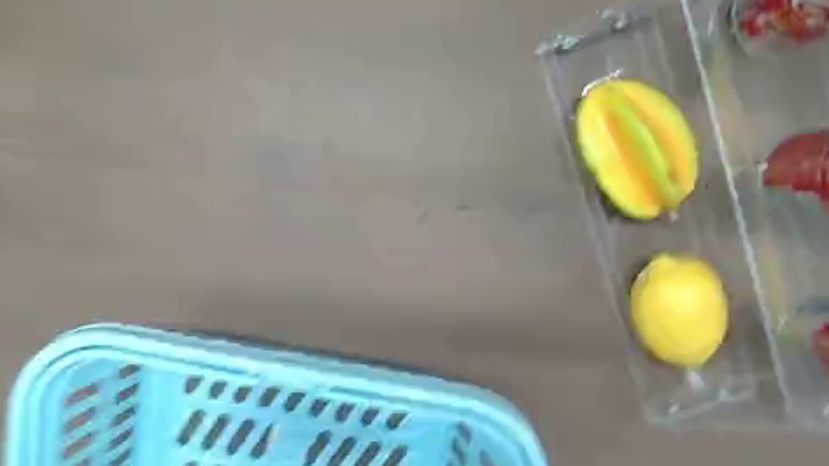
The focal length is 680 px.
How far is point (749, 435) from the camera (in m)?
0.56
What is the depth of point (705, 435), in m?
0.56
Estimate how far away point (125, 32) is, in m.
0.53
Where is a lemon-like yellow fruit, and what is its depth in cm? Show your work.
Pixel: (679, 302)
Edges: (680, 256), (680, 365)
Size in pixels = 365 - 256 = 109 px
Physical size ~ 8.1 cm
Distance = focal length * physical size / size in pixels = 680 * 8.1 / 109 = 50.5 cm
